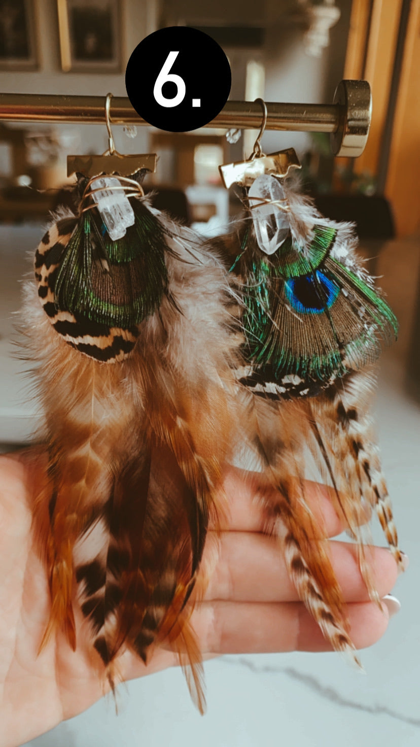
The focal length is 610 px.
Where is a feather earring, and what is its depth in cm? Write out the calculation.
Pixel: (127, 415)
Edge pixels: (109, 128), (113, 684)
Apparent size = √((113 - 109)² + (684 - 128)²) = 556 px
Real size ≈ 13.8 cm
Distance from the camera = focal length · real size / apparent size = 610 · 13.8 / 556 = 15.1 cm
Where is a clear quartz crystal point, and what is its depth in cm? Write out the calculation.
Pixel: (268, 213)
Edge pixels: (264, 174), (273, 253)
Apparent size = √((273 - 264)² + (253 - 174)²) = 80 px
Real size ≈ 1.8 cm
Distance from the camera = focal length · real size / apparent size = 610 · 1.8 / 80 = 13.7 cm
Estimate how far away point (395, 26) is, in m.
0.159
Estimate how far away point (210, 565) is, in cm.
16.8
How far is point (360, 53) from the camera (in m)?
0.162
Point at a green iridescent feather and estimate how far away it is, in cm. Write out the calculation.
Pixel: (113, 270)
Edge pixels: (71, 311), (161, 223)
Apparent size = √((161 - 71)² + (311 - 223)²) = 126 px
Real size ≈ 2.9 cm
Distance from the camera = focal length · real size / apparent size = 610 · 2.9 / 126 = 14.0 cm
